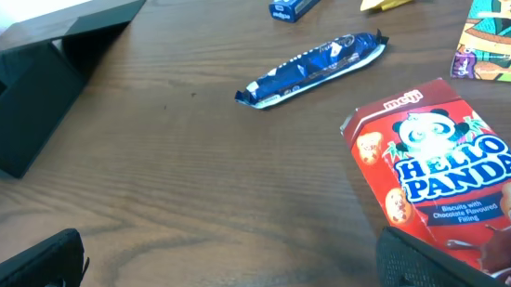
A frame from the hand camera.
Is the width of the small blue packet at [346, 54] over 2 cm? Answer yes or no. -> yes
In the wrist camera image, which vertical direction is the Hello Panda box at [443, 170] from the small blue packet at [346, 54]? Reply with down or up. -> down
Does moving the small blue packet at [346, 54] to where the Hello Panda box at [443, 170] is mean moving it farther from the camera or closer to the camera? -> closer
